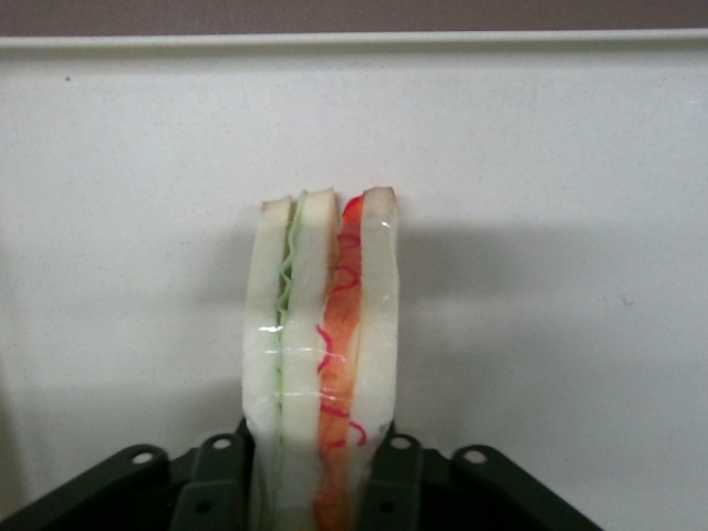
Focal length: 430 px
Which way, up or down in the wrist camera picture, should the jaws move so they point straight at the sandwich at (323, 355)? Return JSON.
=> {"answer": "up"}
